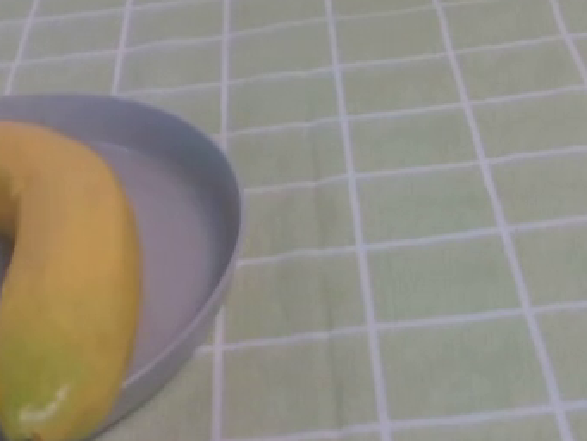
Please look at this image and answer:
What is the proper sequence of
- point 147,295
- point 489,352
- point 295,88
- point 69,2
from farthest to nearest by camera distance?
point 69,2, point 295,88, point 147,295, point 489,352

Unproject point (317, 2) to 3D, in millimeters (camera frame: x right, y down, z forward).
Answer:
(11, -100, 492)

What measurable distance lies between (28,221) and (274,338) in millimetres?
81

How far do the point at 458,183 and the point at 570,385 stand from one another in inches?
4.01

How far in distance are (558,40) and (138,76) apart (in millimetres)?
178

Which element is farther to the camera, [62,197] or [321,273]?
[321,273]

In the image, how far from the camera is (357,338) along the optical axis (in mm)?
317

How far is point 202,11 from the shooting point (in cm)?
50.2

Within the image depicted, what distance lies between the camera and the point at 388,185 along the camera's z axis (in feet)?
1.233

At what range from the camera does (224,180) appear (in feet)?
1.211

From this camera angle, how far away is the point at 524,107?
15.91 inches

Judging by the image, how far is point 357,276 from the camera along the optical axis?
13.36 inches

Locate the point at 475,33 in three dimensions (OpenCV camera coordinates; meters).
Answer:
(0.078, -0.079, 0.451)

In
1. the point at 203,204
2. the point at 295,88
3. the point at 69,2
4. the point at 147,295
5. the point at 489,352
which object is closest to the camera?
the point at 489,352

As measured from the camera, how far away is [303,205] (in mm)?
373

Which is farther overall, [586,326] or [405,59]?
[405,59]

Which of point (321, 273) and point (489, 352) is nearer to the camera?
point (489, 352)

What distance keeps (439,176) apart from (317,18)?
13.4 cm

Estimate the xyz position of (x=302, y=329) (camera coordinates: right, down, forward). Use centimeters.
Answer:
(0.3, 3.4, 32.2)

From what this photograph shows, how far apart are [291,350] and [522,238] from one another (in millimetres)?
88

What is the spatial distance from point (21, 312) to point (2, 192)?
0.080m

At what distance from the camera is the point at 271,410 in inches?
11.68

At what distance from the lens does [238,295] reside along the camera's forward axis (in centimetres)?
33.8
